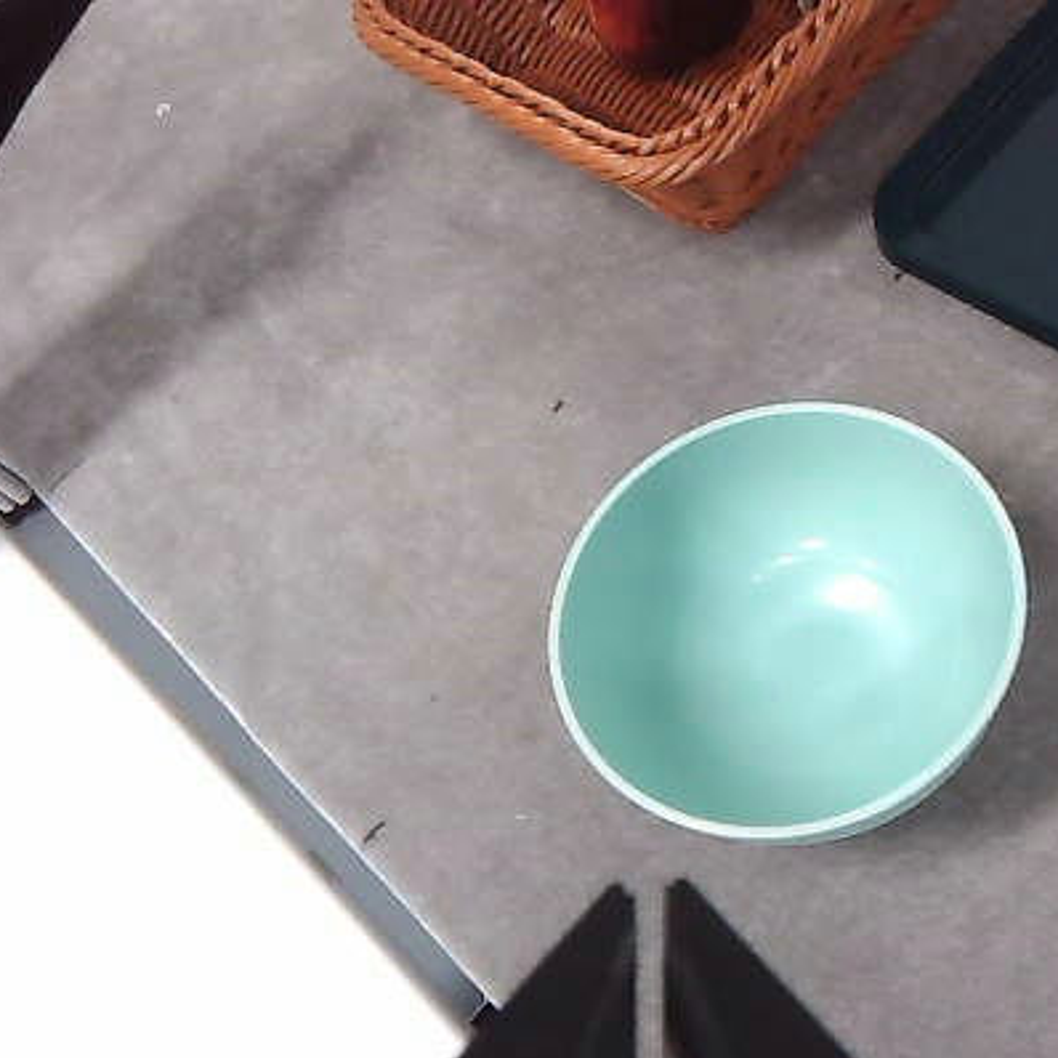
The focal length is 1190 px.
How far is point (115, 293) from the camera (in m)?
0.517
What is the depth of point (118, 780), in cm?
41.1
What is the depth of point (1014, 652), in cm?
27.2
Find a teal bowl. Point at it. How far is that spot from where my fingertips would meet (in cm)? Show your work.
Where the fingertips would meet: pixel (652, 922), depth ~ 12.3 cm
Teal bowl: pixel (788, 620), depth ~ 35.0 cm
Forward = object depth - fingertip depth = 35.0 - 12.3 = 22.7 cm
Right of the fingertips ~ 4.1 cm
Down from the fingertips ~ -3.4 cm
Total distance = sqrt(forward**2 + right**2 + down**2) = sqrt(22.7**2 + 4.1**2 + (-3.4)**2) = 23.3 cm
